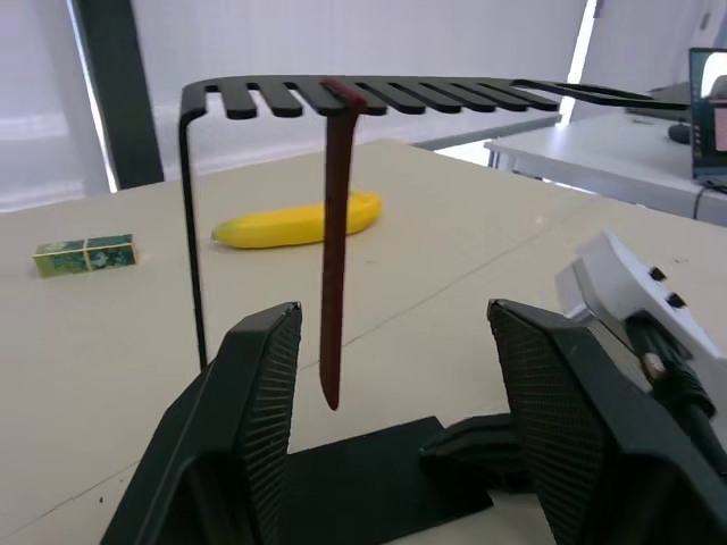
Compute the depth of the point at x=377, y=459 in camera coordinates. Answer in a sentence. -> The estimated depth of the point at x=377, y=459 from the camera is 21.5 centimeters.
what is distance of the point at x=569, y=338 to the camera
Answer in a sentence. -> The point at x=569, y=338 appears at a camera distance of 7.2 centimeters.
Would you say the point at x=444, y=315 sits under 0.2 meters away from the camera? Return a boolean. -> false
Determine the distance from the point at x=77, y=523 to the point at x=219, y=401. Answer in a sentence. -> The 3D distance between the point at x=77, y=523 and the point at x=219, y=401 comes to 18.0 centimeters.
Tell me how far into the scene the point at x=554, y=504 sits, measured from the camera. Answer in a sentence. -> Measured from the camera, the point at x=554, y=504 is 7.0 centimeters away.
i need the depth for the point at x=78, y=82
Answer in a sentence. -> Measured from the camera, the point at x=78, y=82 is 60.7 centimeters away.
